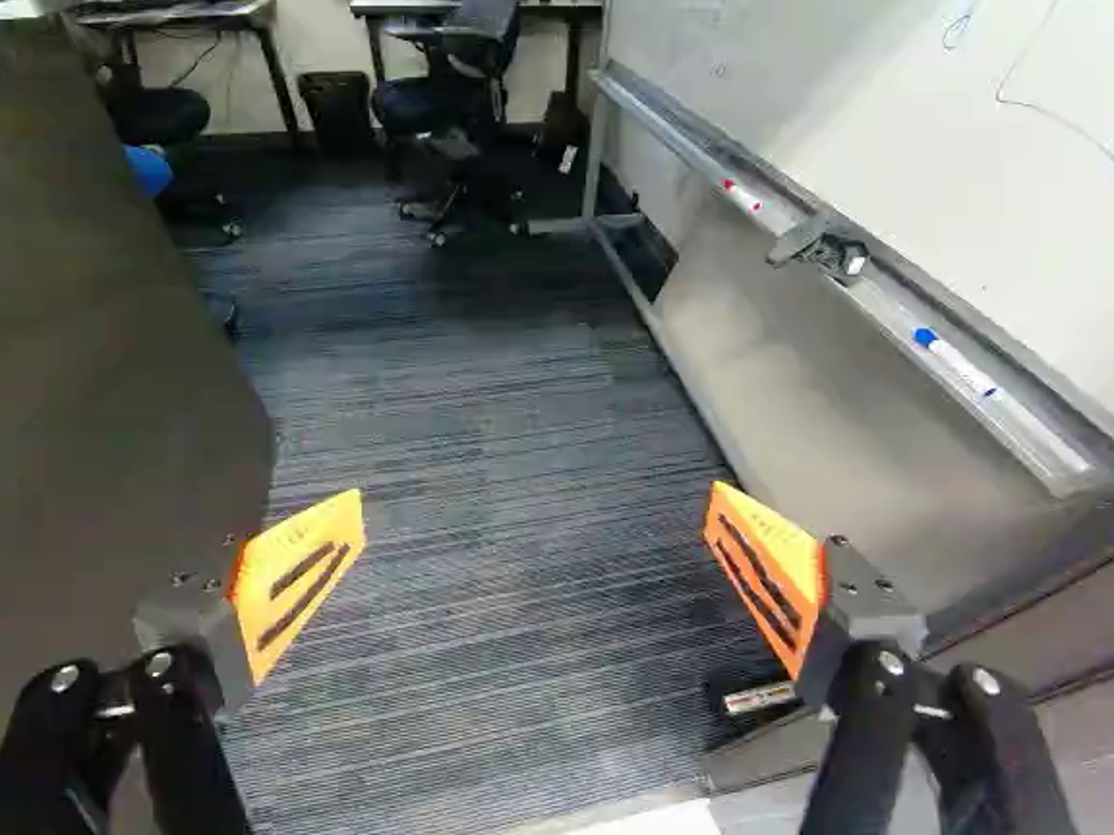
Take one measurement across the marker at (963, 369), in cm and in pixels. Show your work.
Actual size ~ 11.9 cm
Endpoints: (915, 329), (994, 395)
Size in pixels = sqrt((994 - 915)**2 + (395 - 329)**2) = 103 px
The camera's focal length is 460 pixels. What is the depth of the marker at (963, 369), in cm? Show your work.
Depth = focal length * actual size / size in pixels = 460 * 11.9 / 103 = 53.1 cm
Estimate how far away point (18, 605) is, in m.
0.465
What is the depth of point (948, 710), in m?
0.098
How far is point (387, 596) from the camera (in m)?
1.009
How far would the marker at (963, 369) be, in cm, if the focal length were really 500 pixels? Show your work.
Depth = focal length * actual size / size in pixels = 500 * 11.9 / 103 = 57.8 cm
